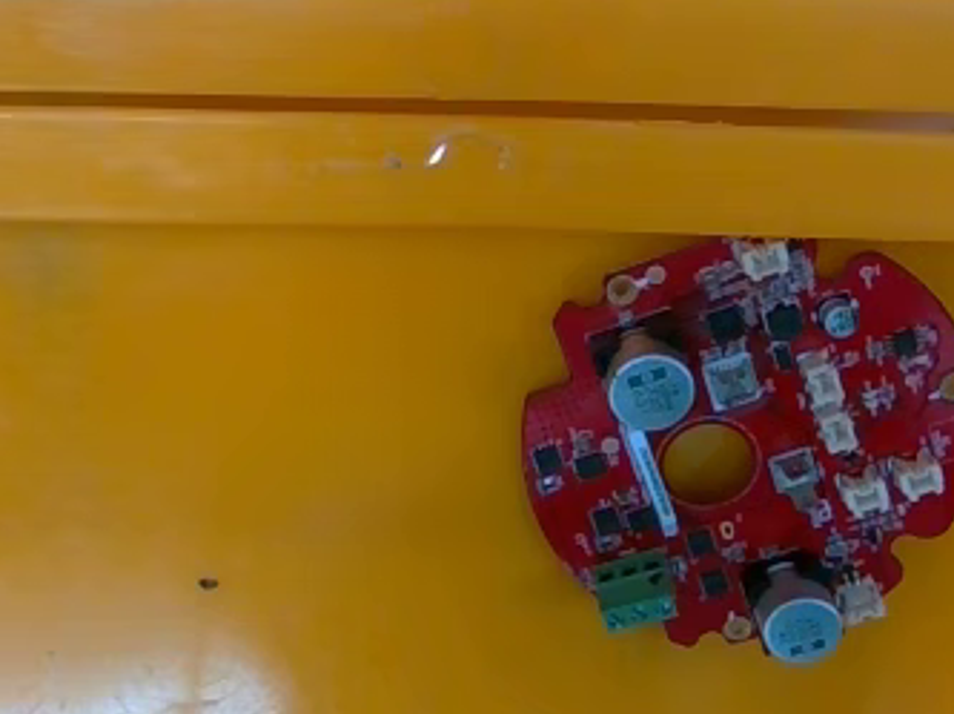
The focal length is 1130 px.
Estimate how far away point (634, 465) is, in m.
0.233
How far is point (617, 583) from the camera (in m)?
0.235
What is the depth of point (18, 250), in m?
0.212
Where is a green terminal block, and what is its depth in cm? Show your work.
Pixel: (631, 589)
Edge pixels: (598, 599), (671, 584)
Apparent size = √((671 − 598)² + (599 − 584)²) = 75 px
Actual size ≈ 1.6 cm
Distance = focal length × actual size / apparent size = 1130 × 1.6 / 75 = 24.1 cm
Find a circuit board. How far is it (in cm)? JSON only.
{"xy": [846, 417], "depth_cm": 22.1}
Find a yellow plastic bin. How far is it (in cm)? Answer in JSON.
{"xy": [179, 98], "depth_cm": 14.7}
